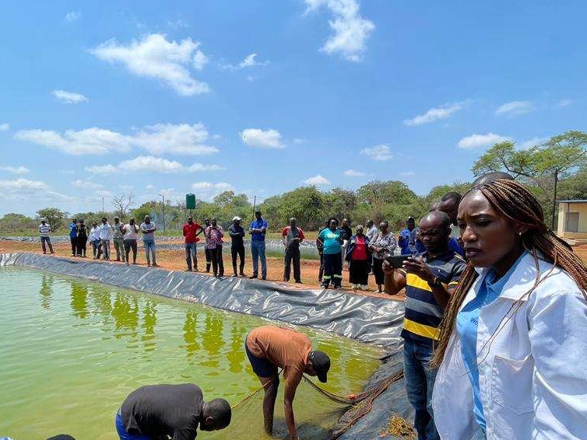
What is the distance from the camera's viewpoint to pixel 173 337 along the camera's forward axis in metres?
7.24

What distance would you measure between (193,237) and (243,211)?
3183 cm

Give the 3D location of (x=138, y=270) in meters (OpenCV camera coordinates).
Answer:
(-5.38, 1.77, 12.60)

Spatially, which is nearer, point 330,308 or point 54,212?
point 330,308

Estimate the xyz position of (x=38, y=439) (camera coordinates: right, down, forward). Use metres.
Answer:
(-2.81, 2.43, 3.79)

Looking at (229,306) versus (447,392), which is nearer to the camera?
(447,392)

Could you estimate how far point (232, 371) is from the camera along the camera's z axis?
5.75 metres

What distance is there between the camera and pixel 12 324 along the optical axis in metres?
7.63

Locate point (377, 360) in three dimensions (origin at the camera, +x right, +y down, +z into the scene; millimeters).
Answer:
(1402, 2421, 6451)

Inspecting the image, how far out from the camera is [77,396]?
468 cm

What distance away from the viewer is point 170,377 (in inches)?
212

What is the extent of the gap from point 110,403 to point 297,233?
6715 millimetres

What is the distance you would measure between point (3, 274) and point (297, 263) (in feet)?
41.7

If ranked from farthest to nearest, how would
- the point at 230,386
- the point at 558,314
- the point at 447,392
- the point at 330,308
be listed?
the point at 330,308 → the point at 230,386 → the point at 447,392 → the point at 558,314

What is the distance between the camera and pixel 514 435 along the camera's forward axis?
1.23m

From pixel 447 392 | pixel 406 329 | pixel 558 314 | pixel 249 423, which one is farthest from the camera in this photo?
pixel 249 423

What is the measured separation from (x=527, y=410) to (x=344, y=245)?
873cm

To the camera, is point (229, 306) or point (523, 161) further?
point (523, 161)

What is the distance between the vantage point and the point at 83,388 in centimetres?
493

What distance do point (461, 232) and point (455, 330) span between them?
0.61 m

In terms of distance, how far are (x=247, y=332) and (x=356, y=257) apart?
3349 mm

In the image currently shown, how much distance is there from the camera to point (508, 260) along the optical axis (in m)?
1.46

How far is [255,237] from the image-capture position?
10716 mm
